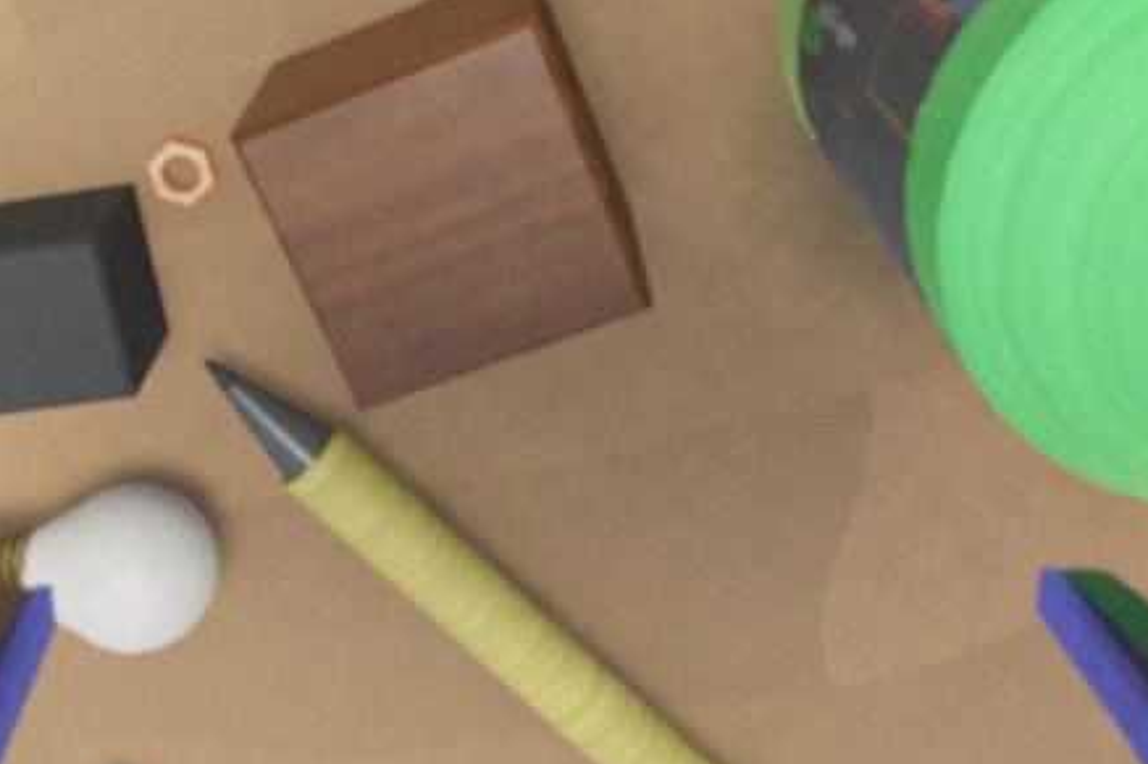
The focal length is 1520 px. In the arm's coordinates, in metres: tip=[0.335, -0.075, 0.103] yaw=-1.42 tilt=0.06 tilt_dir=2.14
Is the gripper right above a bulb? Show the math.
Bulb: at (103, 565)
Where the gripper would land: (531, 283)
Offset right in the picture: about -0.070 m
Offset up in the picture: about -0.058 m
Picture right, in the arm's axes = (cos(yaw), sin(yaw)) = (cos(-1.42), sin(-1.42)) = (0.150, -0.989)
Picture up, in the arm's axes = (-sin(yaw), cos(yaw)) = (0.989, 0.150)
Move = offset right * picture right + offset up * picture up = -0.070 * (0.150, -0.989) + (-0.058) * (0.989, 0.150) = (-0.068, 0.061) m
Goal = tip + move = (0.335, -0.075) + (-0.068, 0.061) = (0.267, -0.014) m
Length of the move = sqrt((-0.068)^2 + 0.061^2) = 0.091 m
Lined up (within 0.02 m)? 0.091 >= 0.02, so no
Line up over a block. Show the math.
Block: at (442, 190)
Where the gripper would land: (531, 283)
Offset right in the picture: about -0.012 m
Offset up in the picture: about 0.014 m
Picture right, in the arm's axes = (cos(yaw), sin(yaw)) = (cos(-1.42), sin(-1.42)) = (0.150, -0.989)
Picture up, in the arm's axes = (-sin(yaw), cos(yaw)) = (0.989, 0.150)
Move = offset right * picture right + offset up * picture up = -0.012 * (0.150, -0.989) + 0.014 * (0.989, 0.150) = (0.012, 0.014) m
Goal = tip + move = (0.335, -0.075) + (0.012, 0.014) = (0.347, -0.061) m
Length of the move = sqrt(0.012^2 + 0.014^2) = 0.018 m
Lined up already (within 0.02 m)? 0.018 < 0.02, so yes
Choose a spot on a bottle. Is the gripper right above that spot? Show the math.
Bottle: at (1057, 124)
Where the gripper would land: (531, 283)
Offset right in the picture: about 0.048 m
Offset up in the picture: about 0.038 m
Picture right, in the arm's axes = (cos(yaw), sin(yaw)) = (cos(-1.42), sin(-1.42)) = (0.150, -0.989)
Picture up, in the arm's axes = (-sin(yaw), cos(yaw)) = (0.989, 0.150)
Move = offset right * picture right + offset up * picture up = 0.048 * (0.150, -0.989) + 0.038 * (0.989, 0.150) = (0.045, -0.042) m
Goal = tip + move = (0.335, -0.075) + (0.045, -0.042) = (0.380, -0.117) m
Length of the move = sqrt(0.045^2 + (-0.042)^2) = 0.062 m
Lined up (within 0.02 m)? 0.062 >= 0.02, so no
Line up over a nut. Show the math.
Nut: at (169, 182)
Where the gripper would land: (531, 283)
Offset right in the picture: about -0.060 m
Offset up in the picture: about 0.001 m
Picture right, in the arm's axes = (cos(yaw), sin(yaw)) = (cos(-1.42), sin(-1.42)) = (0.150, -0.989)
Picture up, in the arm's axes = (-sin(yaw), cos(yaw)) = (0.989, 0.150)
Move = offset right * picture right + offset up * picture up = -0.060 * (0.150, -0.989) + 0.001 * (0.989, 0.150) = (-0.008, 0.059) m
Goal = tip + move = (0.335, -0.075) + (-0.008, 0.059) = (0.327, -0.016) m
Length of the move = sqrt((-0.008)^2 + 0.059^2) = 0.060 m
Lined up already (within 0.02 m)? 0.060 >= 0.02, so no
